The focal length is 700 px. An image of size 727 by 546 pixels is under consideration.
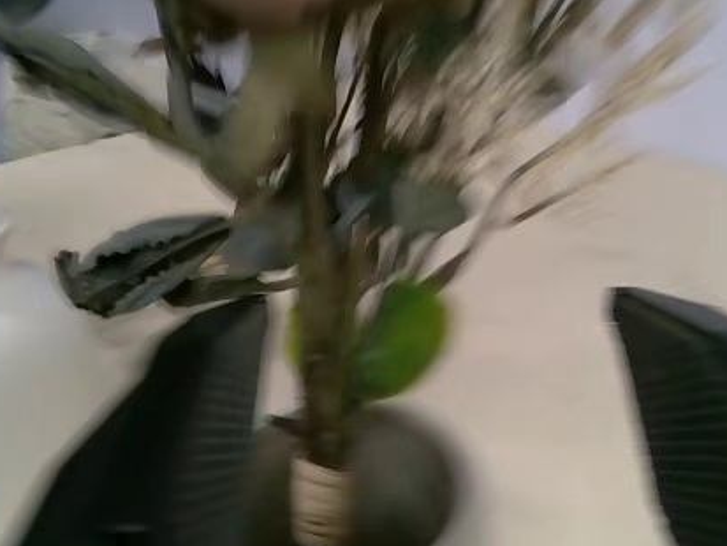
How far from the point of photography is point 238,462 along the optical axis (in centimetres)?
8.6

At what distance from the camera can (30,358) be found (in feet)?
0.817

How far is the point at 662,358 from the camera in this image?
0.085 meters

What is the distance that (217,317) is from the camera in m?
0.091

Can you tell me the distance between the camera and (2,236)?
25.7cm

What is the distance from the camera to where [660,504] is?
84mm

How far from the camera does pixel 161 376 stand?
77 mm
